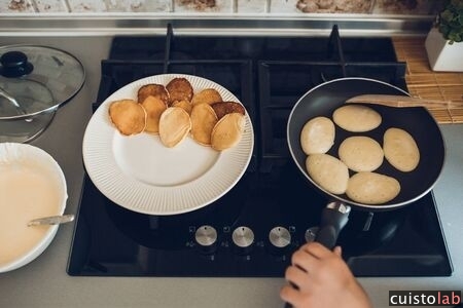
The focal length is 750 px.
Work out how far the browned pancake located at (x=153, y=113) is from the camera's viewpoint. Report lengths in feet. Round it. 4 feet
Estimate the camera's range to the gas stove located at (x=268, y=178). Report lengths in feet. Round it. 4 feet
Based on this photo, what's the distance between the white ceramic plate located at (x=161, y=164) and the round pancake located at (x=372, y=188) (feet)? Round it. 1 foot
Tell me how far into the scene the non-stick frying pan located at (x=390, y=119) sits, measured from the camera. Report lengths in feet. Round it. 4 feet
Give me the depth of the metal spoon located at (x=51, y=220). Report lengths in feet. Round it. 4 feet
How far off is pixel (x=226, y=243) from whoever took this picture (feet)? Round it. 4 feet
